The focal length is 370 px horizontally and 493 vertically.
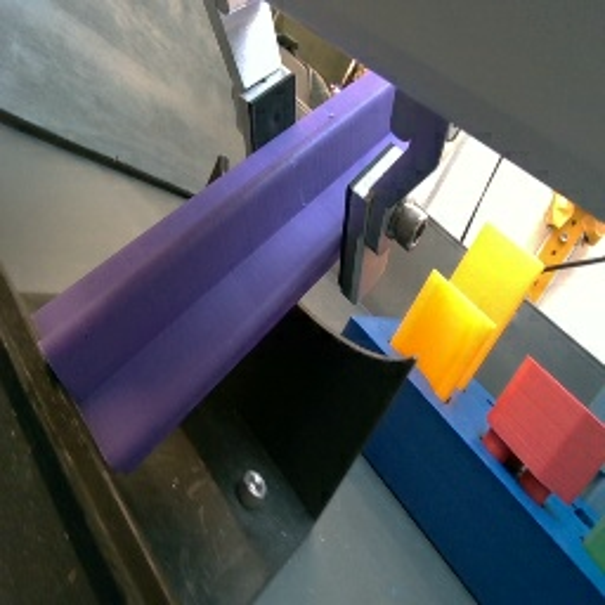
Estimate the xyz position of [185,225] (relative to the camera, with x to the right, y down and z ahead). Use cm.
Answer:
(-3.3, -1.7, 10.9)

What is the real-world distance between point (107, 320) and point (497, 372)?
1.737 feet

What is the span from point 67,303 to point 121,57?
0.30 meters

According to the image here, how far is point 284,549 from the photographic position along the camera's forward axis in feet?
0.45

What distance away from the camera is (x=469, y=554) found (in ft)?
0.69

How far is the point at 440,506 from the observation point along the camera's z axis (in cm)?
21.9

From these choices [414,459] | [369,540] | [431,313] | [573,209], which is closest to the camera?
[369,540]

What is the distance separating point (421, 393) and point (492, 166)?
19.80 inches

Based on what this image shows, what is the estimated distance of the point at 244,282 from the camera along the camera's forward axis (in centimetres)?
12.0

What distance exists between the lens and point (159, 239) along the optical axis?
106 mm

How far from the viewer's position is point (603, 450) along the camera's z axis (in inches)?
8.12

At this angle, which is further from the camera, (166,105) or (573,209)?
(573,209)

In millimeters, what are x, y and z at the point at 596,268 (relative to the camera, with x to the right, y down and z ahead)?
(430, -37, 522)

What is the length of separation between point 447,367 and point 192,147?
0.30 m

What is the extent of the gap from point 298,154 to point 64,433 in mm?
92

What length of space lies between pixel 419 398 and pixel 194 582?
0.16 m

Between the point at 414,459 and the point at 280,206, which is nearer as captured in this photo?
the point at 280,206

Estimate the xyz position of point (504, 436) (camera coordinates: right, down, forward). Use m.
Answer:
(0.130, 0.062, 0.227)

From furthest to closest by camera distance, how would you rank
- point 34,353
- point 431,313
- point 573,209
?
point 573,209, point 431,313, point 34,353

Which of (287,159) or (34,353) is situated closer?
(34,353)

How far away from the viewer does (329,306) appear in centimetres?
45.6

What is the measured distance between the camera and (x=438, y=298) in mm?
256

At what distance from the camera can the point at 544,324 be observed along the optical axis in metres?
0.50
